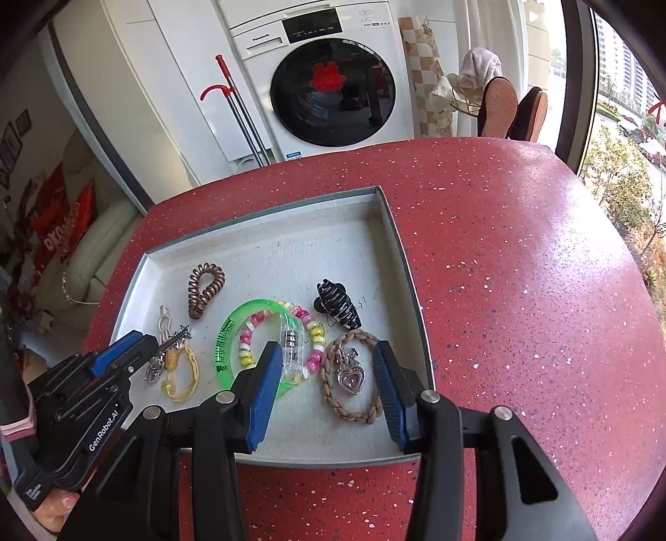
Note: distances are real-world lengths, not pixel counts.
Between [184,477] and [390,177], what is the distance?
36.9 cm

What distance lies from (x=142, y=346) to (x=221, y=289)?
0.10 metres

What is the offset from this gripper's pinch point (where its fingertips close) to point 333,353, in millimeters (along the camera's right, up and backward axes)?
(4, -10, -39)

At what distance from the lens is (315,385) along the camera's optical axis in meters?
0.16

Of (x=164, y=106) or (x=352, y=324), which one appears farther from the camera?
(x=164, y=106)

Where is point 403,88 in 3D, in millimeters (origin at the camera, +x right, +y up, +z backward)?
(315, 791, -777)

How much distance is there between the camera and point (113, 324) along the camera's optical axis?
272 millimetres

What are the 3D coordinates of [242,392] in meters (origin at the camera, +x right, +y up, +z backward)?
(-0.029, -0.038, -0.081)

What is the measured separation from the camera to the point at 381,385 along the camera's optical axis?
96mm

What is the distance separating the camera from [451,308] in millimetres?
173

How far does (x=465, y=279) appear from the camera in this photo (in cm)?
18.3

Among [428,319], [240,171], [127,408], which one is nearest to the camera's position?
[127,408]

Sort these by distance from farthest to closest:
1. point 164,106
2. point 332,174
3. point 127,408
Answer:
point 164,106
point 332,174
point 127,408

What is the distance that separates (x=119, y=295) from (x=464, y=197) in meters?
0.48

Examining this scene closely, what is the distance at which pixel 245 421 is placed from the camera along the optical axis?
0.231ft

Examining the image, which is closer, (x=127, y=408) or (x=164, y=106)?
(x=127, y=408)

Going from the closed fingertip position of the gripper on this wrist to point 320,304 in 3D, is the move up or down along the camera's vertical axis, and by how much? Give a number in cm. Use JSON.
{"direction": "up", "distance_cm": 2.2}

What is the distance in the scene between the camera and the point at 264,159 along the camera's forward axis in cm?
89.0

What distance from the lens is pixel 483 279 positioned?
17.8 centimetres

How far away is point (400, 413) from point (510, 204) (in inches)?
10.05

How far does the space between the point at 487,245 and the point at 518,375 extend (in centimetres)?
11.6

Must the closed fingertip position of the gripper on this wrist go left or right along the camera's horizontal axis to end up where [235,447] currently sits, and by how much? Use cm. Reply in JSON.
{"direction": "left", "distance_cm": 2.9}

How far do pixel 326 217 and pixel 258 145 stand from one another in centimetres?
77.8

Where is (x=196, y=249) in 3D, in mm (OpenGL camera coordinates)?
(-147, 40, -263)

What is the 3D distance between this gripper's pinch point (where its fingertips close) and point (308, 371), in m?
0.04

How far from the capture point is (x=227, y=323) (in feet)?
0.62
